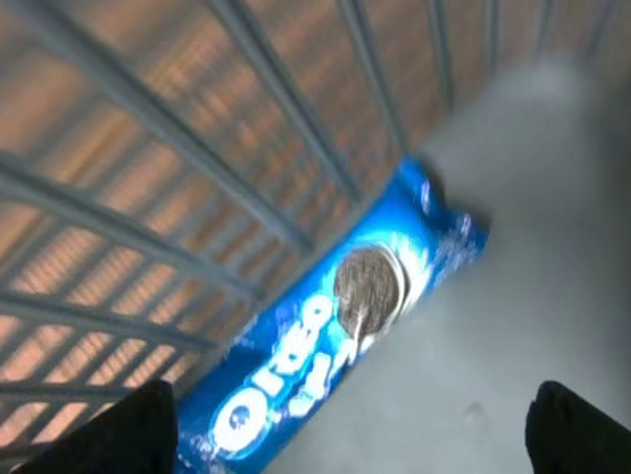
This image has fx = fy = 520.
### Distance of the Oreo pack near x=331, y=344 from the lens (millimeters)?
247mm.

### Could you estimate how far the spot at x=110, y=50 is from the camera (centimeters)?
13.5cm.

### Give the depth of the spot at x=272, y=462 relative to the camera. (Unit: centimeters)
26.2cm.

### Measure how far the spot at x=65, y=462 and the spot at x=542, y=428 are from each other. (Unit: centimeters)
7.4cm.

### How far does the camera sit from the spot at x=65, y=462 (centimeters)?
6.9cm.

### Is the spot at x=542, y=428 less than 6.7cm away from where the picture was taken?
Nope.

